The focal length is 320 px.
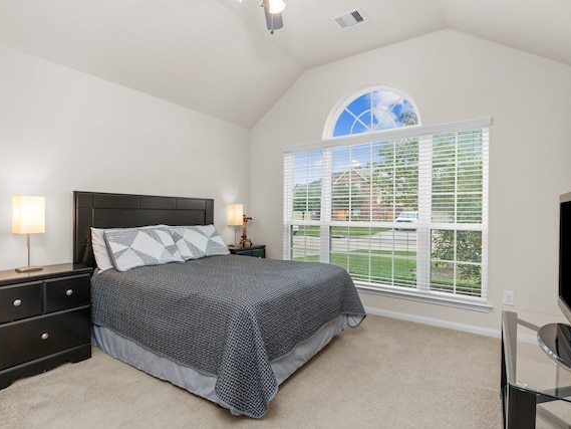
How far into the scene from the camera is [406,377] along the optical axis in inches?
88.8

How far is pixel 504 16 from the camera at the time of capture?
2.40m

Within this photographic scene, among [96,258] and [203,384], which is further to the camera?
[96,258]

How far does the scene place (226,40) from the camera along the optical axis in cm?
330

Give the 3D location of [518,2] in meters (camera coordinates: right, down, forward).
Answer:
(1.59, -1.45, 2.14)

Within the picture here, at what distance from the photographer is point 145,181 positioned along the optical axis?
3.59 meters

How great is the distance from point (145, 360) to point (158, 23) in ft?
9.07

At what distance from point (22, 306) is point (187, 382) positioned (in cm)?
127

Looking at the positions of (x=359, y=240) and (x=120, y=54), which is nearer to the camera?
(x=120, y=54)

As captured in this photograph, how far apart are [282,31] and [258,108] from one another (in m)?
1.22

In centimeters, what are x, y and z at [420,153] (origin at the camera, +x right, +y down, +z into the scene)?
(144, -65, 337)

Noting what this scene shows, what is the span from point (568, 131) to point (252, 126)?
11.9ft

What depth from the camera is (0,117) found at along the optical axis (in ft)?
8.47

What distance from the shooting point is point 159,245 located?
3.05 meters

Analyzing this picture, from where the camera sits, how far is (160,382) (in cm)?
221

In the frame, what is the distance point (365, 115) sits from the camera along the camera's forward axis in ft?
12.5

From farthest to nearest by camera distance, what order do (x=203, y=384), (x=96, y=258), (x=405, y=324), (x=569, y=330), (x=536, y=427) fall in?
(x=405, y=324) > (x=96, y=258) > (x=203, y=384) > (x=569, y=330) > (x=536, y=427)

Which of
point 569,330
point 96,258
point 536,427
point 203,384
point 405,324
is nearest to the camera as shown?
point 536,427

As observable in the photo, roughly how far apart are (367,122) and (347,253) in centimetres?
161

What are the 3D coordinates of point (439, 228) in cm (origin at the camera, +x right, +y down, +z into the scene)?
(159, 15, 326)

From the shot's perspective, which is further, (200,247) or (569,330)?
(200,247)

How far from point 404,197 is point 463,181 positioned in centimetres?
59

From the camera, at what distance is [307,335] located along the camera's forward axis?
7.58 ft
